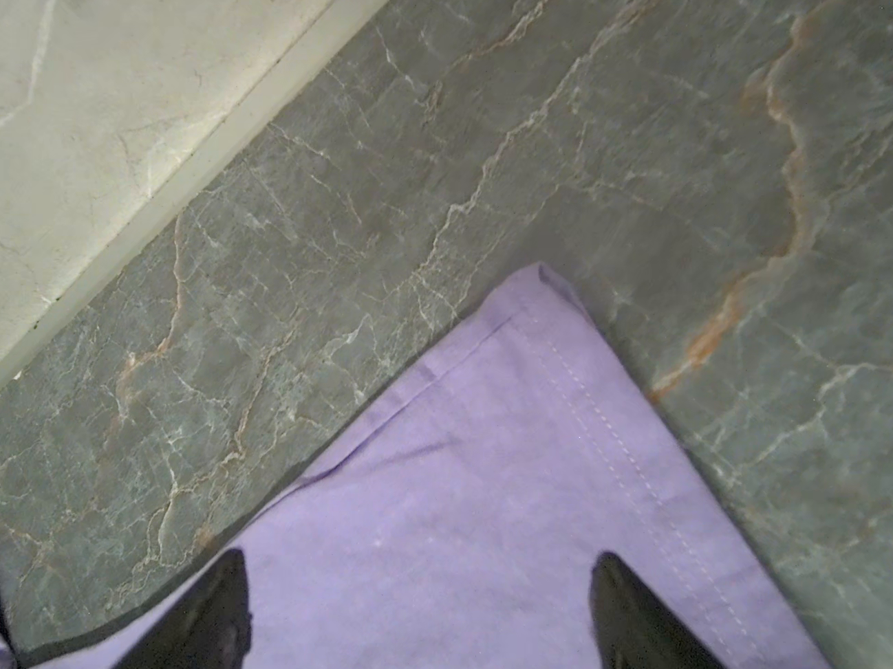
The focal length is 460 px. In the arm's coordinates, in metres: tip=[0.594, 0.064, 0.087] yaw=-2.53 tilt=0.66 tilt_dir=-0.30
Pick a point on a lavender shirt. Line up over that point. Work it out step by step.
Lavender shirt: at (512, 463)
Where the gripper would land: (505, 472)
Error right in the image: about 0.002 m
Error up in the image: about 0.003 m
Image right, in the arm's axes = (cos(yaw), sin(yaw)) = (cos(-2.53), sin(-2.53)) = (-0.819, -0.574)
Image up, in the arm's axes = (-sin(yaw), cos(yaw)) = (0.574, -0.819)
Move = error right * image right + error up * image up = 0.002 * (-0.819, -0.574) + 0.003 * (0.574, -0.819) = (0.000, -0.004) m
Target = tip + move = (0.594, 0.064) + (0.000, -0.004) = (0.594, 0.060) m
Distance to move = sqrt(0.000^2 + (-0.004)^2) = 0.004 m
Lined up to begin with (within 0.02 m)? 0.004 < 0.02, so yes
